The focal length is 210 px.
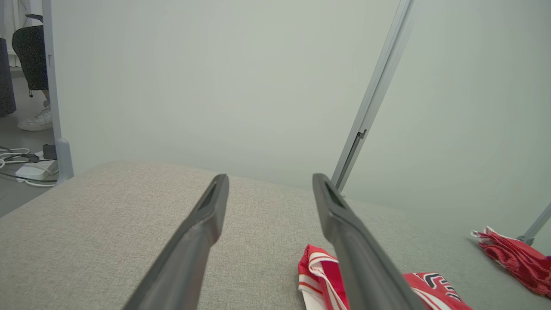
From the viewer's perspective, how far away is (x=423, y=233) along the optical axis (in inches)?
16.85

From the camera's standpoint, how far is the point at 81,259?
20.9 centimetres

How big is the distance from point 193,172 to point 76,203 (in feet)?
0.66

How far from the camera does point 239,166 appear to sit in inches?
29.37

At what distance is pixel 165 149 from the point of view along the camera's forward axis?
2.313 ft

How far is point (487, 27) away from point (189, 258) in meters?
0.99

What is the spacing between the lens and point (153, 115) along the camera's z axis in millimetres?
661

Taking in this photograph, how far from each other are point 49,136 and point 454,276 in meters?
1.79

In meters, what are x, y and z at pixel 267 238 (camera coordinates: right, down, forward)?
(-0.013, 0.103, 0.297)

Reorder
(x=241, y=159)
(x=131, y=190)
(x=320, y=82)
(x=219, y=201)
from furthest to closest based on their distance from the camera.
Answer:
(x=241, y=159) → (x=320, y=82) → (x=131, y=190) → (x=219, y=201)

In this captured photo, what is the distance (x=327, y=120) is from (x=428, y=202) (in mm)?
566

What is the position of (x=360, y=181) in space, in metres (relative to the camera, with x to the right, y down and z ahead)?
(0.323, 0.060, 0.808)

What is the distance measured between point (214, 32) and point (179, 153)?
1.290 ft

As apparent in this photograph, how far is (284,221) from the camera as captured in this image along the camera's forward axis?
0.35 meters

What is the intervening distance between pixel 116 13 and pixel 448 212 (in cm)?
136.6

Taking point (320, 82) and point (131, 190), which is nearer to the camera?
point (131, 190)

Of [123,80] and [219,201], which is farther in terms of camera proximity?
[123,80]

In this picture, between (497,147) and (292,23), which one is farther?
(497,147)

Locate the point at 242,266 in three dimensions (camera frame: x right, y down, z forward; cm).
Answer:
(-4.0, 11.9, 24.6)

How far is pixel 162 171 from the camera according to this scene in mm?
426

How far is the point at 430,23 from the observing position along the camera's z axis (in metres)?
0.61

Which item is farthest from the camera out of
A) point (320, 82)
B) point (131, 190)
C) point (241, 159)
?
point (241, 159)

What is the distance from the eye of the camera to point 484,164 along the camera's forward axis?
31.12 inches
